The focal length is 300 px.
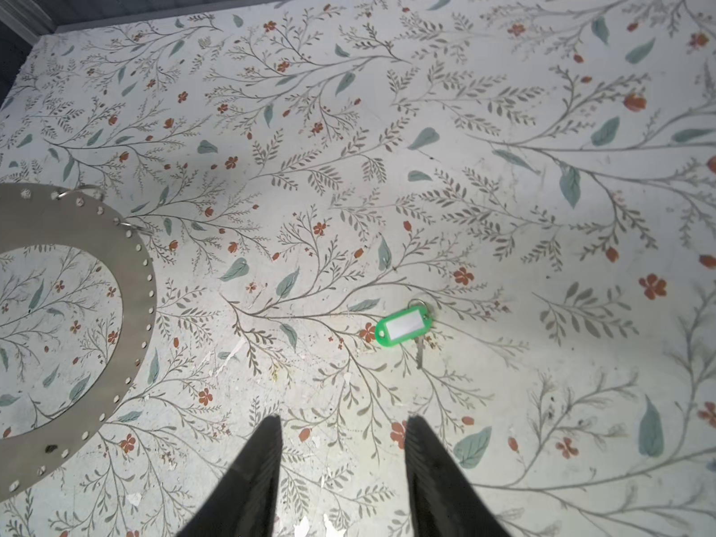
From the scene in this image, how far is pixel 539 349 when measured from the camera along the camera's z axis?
232mm

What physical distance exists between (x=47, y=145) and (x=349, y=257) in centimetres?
51.2

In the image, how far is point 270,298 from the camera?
0.946ft

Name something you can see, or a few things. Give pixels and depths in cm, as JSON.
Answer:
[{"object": "floral tabletop", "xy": [534, 186], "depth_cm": 26.4}, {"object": "green key tag", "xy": [404, 325], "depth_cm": 25.1}]

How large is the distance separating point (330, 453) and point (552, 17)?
433 mm

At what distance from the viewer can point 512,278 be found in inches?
9.78

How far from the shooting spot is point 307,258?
0.953 ft

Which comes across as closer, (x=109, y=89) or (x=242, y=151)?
(x=242, y=151)

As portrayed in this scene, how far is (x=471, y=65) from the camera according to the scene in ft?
1.01

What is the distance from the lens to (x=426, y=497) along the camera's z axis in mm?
80

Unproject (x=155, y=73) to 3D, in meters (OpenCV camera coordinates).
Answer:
(-0.294, -0.265, 0.417)

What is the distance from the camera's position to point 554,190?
0.851ft

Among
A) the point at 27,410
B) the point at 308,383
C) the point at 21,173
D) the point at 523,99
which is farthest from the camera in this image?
the point at 21,173

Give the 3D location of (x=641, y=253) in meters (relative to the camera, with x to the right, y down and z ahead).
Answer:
(0.210, -0.011, 0.235)

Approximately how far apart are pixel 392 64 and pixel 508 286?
0.25 meters

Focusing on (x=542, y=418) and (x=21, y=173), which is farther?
(x=21, y=173)

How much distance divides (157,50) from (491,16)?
459mm

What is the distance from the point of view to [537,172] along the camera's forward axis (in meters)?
0.27
